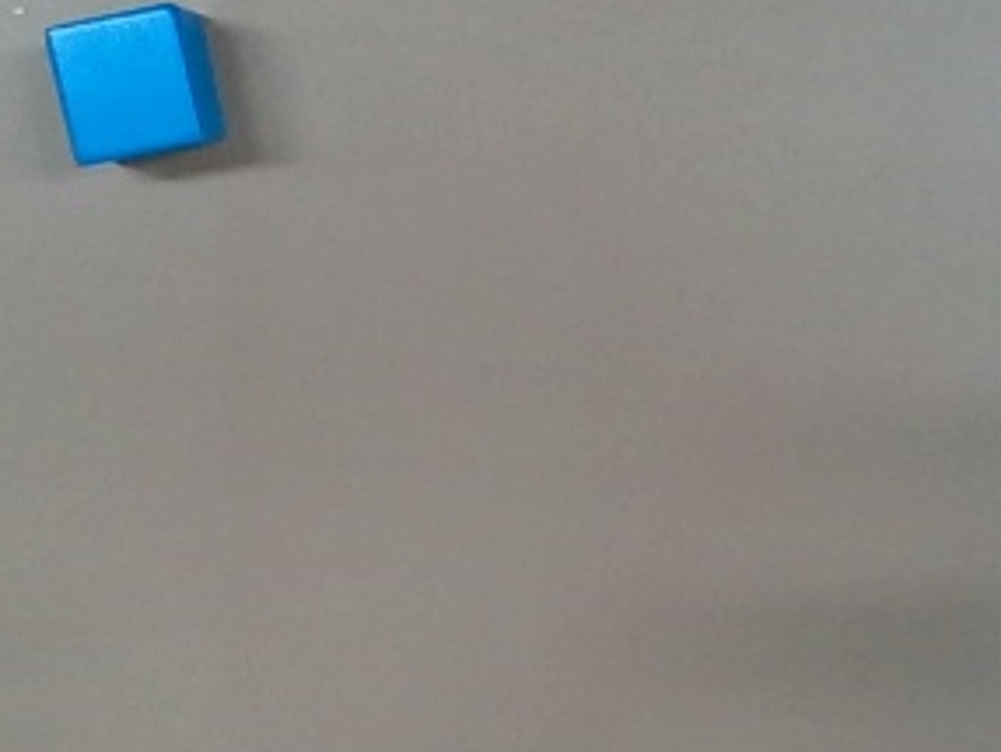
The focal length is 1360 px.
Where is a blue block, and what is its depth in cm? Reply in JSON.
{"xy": [138, 89], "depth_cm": 48.4}
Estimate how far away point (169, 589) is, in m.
0.583
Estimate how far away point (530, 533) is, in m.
0.573
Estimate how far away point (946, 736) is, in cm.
59.0
